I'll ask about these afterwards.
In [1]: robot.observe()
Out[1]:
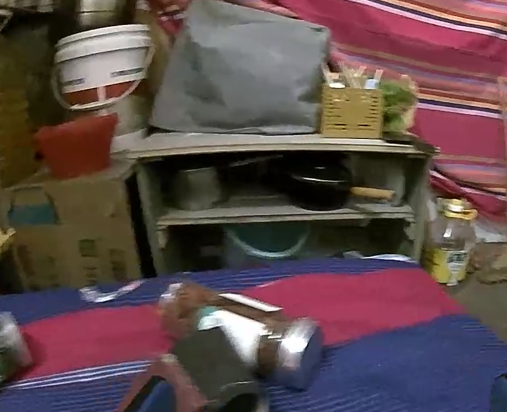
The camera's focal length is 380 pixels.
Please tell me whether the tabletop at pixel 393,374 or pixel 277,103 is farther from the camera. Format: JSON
{"result": "pixel 277,103"}
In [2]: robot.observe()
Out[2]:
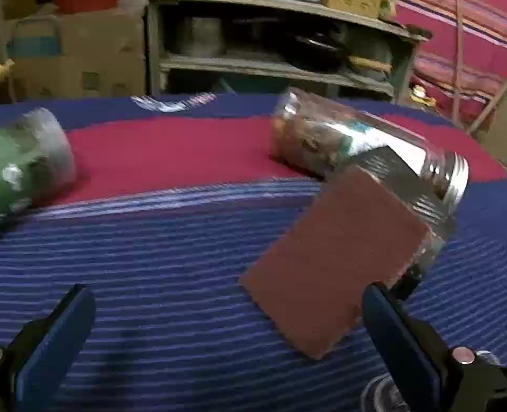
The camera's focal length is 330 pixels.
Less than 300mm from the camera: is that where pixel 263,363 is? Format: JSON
{"result": true}
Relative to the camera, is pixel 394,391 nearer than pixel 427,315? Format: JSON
{"result": true}
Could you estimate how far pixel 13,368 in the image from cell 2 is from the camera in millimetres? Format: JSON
{"result_mm": 57}
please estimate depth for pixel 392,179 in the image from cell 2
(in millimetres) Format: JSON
{"result_mm": 166}
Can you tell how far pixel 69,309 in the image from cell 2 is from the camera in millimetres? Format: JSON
{"result_mm": 86}
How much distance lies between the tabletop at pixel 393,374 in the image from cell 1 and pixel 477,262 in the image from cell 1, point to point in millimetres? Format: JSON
{"result_mm": 1294}
